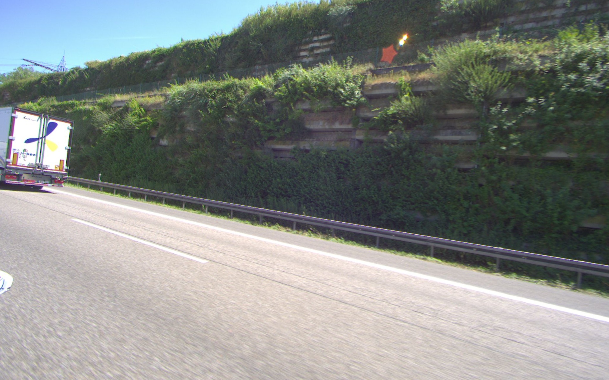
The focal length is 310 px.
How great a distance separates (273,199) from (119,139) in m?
18.9

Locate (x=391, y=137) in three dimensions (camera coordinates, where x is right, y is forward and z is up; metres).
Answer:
(4.03, 14.68, 2.77)

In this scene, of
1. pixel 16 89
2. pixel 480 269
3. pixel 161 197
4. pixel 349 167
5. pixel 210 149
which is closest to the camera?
pixel 480 269

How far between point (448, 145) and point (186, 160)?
58.0ft

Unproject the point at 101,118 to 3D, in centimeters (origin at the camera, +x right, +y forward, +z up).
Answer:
(-1967, 3013, 739)

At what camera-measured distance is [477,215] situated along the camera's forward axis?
42.4 ft

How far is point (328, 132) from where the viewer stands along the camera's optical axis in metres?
18.7

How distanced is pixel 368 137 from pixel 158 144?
60.4ft

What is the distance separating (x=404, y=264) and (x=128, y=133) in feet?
89.8

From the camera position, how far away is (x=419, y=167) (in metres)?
14.2

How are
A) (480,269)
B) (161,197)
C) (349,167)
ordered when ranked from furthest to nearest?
(161,197) → (349,167) → (480,269)

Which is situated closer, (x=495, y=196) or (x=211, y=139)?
(x=495, y=196)

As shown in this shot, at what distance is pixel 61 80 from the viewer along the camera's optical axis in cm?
5270

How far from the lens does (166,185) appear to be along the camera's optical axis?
21400 mm

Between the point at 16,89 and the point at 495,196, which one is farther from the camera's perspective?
the point at 16,89

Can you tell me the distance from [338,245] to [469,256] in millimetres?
5019

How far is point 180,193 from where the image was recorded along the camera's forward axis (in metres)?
21.9

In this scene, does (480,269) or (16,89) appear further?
(16,89)

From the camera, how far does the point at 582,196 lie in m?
11.3

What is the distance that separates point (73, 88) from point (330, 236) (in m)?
54.7

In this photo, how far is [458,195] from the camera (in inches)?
525

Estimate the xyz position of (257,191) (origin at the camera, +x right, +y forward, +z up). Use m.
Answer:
(-2.86, 18.56, 0.43)

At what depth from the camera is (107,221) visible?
978cm
